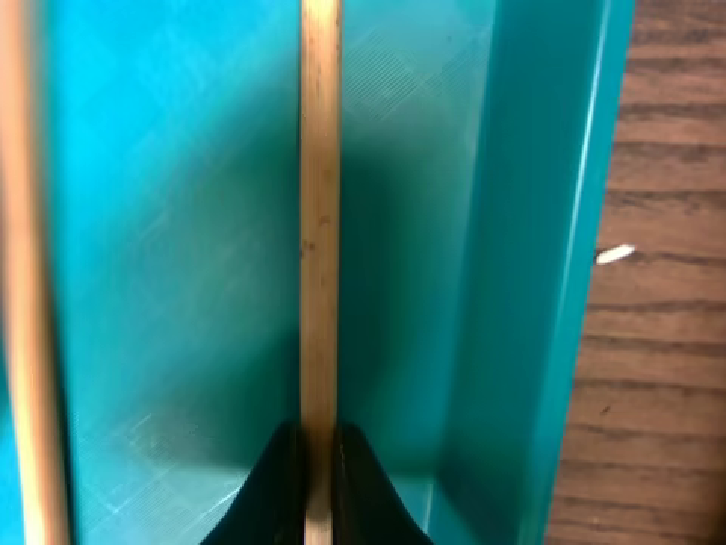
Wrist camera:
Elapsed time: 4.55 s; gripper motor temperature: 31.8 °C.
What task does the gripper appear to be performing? Grasping a thin wooden stick.
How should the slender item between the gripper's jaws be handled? It should be held with gentle, even pressure and not bent, so that it does not snap.
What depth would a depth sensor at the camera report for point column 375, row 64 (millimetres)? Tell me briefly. That's 88 millimeters.
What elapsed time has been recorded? The recorded elapsed time is 4.55 s.
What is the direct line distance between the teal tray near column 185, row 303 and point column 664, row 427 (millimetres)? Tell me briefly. About 99 millimeters, straight-line.
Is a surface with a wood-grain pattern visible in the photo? Yes, on the right side.
